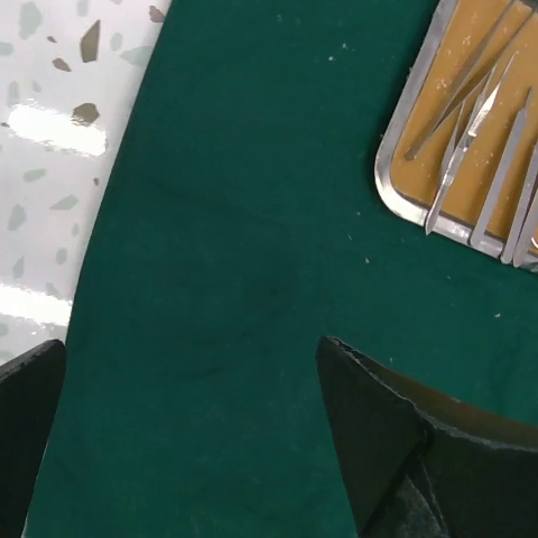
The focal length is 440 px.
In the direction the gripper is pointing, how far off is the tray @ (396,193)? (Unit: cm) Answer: 17.1 cm.
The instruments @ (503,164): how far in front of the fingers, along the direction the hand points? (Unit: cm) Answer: 19.6 cm.
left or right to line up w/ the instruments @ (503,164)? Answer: Right.
